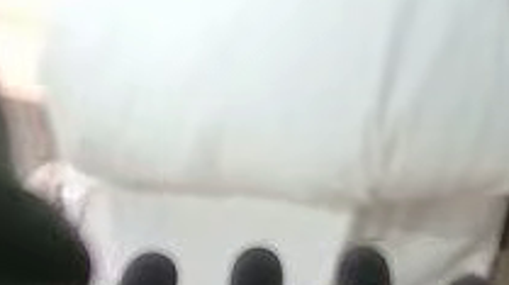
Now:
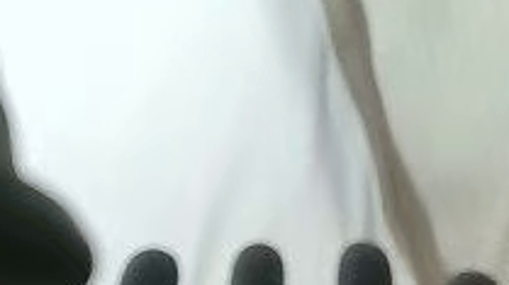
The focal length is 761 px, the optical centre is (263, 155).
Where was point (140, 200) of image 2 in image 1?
[328, 33]
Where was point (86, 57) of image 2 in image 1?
out of view
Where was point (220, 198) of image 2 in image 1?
[403, 17]
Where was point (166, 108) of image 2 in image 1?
out of view
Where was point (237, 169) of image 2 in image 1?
out of view
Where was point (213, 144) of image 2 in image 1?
out of view
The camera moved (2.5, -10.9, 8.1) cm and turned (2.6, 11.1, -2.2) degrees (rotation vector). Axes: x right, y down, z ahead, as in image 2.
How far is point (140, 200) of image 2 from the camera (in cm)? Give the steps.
Match in image 1: (328, 33)
Lens distortion: small
With the camera's turn undone = (328, 33) rotated by (-2.6, -11.1, 2.2) degrees = (184, 68)
Shift in y = 68 - 200 = -132 px
Pixels from centre = 68 - 155 = -87 px
Depth = (focal length * move down - pixels from centre * move ahead) / shift = (761 * (-10.9) - (-87) * 8.1) / (-132) = (-8294.9 - (-704.7)) / (-132) = -7590.2 / (-132) = 57.5 cm
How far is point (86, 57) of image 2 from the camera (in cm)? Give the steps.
Match in image 1: out of view, so can't triangulate
Depth ~ 65.7 cm
